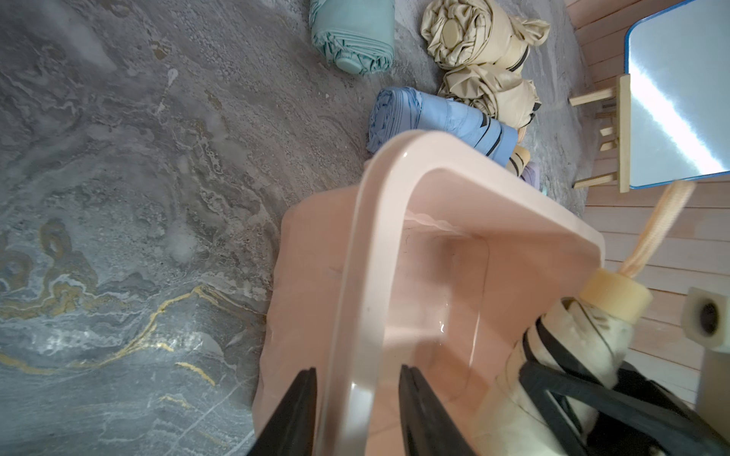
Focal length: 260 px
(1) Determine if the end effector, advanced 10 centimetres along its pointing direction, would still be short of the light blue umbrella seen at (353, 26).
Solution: yes
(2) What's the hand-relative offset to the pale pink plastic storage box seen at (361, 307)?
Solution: Estimate: 0.1 centimetres right, 3.1 centimetres up and 0.1 centimetres forward.
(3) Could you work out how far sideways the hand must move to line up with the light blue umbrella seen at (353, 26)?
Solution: Roughly 0.3 centimetres left.
